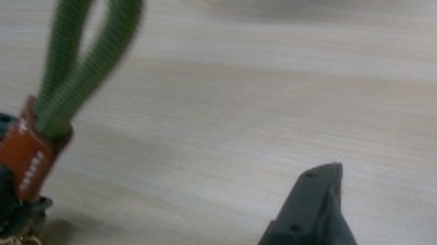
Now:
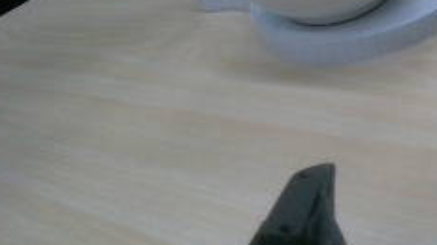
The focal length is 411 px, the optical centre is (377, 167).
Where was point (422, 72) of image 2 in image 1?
out of view
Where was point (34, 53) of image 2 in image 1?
[16, 10]
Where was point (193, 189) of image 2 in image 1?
[183, 142]
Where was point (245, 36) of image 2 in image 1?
out of view
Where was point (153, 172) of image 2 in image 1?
[142, 127]
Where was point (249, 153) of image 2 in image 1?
[239, 100]
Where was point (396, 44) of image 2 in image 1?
out of view
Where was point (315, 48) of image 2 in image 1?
out of view
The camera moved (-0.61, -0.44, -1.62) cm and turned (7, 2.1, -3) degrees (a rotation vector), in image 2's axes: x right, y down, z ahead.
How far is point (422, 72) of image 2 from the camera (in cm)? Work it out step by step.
In image 1: out of view, so can't triangulate
Depth ≈ 23.1 cm
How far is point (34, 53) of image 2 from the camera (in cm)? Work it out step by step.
In image 1: (16, 10)
Lens distortion: small
Without the rotation = (16, 10) rotated by (-7, -2.1, 3) degrees = (12, 43)
Disparity in x = 12 - 34 = -22 px
Pixels from centre = 12 - 377 = -365 px
Depth = (focal length * move right - pixels from centre * move ahead) / disparity = (411 * (-0.61) - (-365) * (-1.62)) / (-22) = (-250.71 - 591.3) / (-22) = -842.01 / (-22) = 38.3 cm
